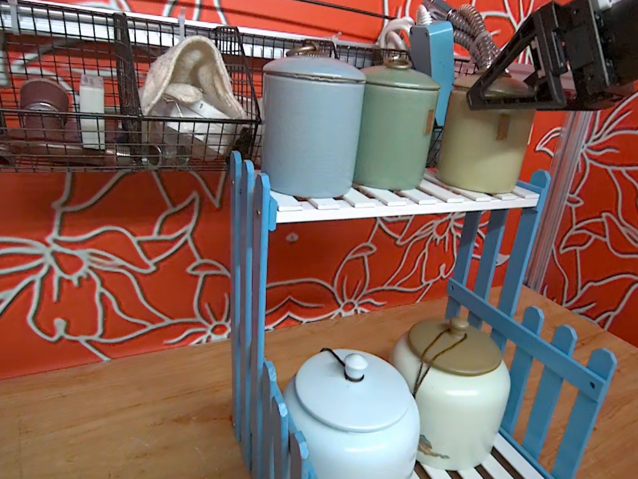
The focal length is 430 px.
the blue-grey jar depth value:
30 cm
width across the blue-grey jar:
7 cm
